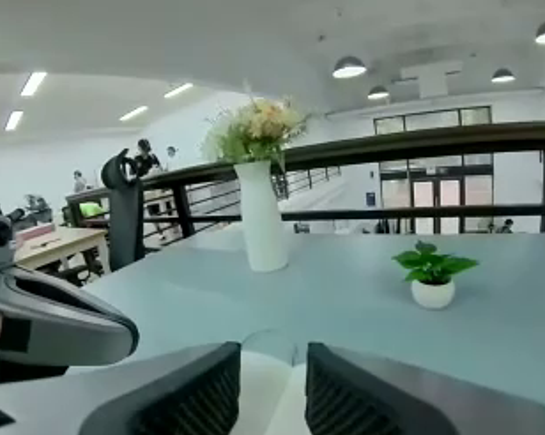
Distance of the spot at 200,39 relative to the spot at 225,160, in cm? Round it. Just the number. 344
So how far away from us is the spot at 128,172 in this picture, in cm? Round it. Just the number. 112
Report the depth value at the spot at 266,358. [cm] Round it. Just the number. 31
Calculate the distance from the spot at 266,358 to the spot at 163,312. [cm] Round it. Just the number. 25
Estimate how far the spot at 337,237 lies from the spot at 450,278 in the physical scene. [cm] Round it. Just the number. 40
